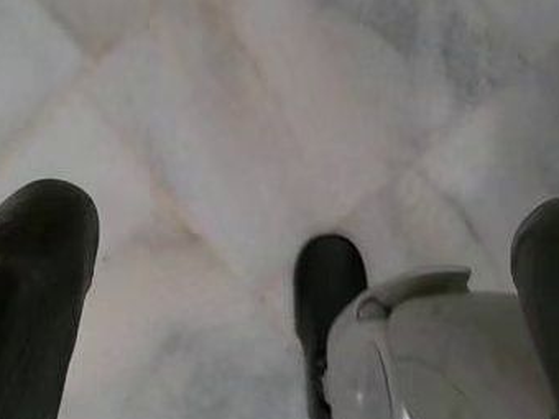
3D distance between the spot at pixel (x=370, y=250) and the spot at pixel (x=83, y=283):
55.0 centimetres
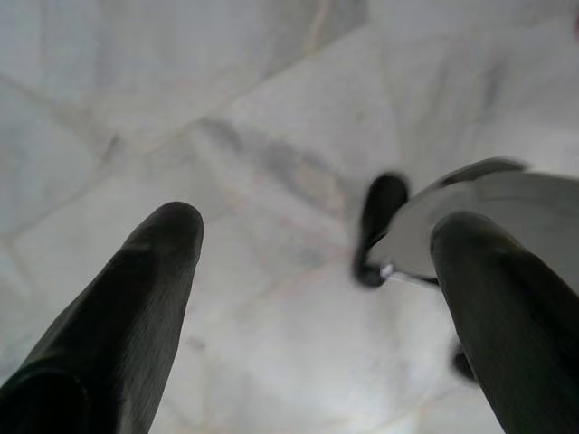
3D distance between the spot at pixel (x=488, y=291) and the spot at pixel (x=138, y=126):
66.0 centimetres
